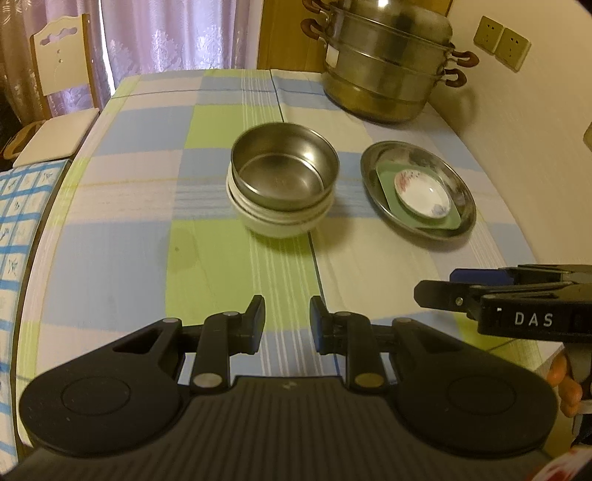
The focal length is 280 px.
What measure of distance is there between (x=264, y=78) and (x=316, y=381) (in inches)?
27.32

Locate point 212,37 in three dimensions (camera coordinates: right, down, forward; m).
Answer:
(-0.410, -1.067, 1.181)

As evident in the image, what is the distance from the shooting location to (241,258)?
0.322m

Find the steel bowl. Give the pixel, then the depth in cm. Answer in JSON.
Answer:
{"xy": [285, 168], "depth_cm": 32.1}

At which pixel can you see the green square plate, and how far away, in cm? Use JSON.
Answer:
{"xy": [440, 221], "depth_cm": 39.3}

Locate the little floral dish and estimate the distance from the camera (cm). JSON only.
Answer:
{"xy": [424, 194], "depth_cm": 42.0}

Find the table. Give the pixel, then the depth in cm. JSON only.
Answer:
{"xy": [110, 259], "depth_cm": 29.0}

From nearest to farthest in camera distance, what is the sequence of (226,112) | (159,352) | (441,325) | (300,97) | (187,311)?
(159,352), (187,311), (441,325), (226,112), (300,97)

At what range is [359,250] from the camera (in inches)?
13.80

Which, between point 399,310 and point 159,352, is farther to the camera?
point 399,310

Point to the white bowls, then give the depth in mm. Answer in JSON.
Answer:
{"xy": [281, 218], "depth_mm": 276}

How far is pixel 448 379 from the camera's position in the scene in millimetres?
54

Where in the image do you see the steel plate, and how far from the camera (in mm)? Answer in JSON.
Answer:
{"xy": [418, 162], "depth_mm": 453}

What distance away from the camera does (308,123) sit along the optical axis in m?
0.503

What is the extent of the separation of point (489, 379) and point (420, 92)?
22.88 inches

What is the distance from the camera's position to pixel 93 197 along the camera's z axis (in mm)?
335

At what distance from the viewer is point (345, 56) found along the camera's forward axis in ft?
1.487

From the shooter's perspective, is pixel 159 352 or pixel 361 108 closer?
pixel 159 352

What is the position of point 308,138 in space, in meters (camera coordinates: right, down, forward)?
(0.023, -0.112, 0.310)

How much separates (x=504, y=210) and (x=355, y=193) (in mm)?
363

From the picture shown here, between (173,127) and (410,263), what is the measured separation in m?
0.455

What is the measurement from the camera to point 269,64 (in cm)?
63.2

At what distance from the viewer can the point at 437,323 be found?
0.983 ft
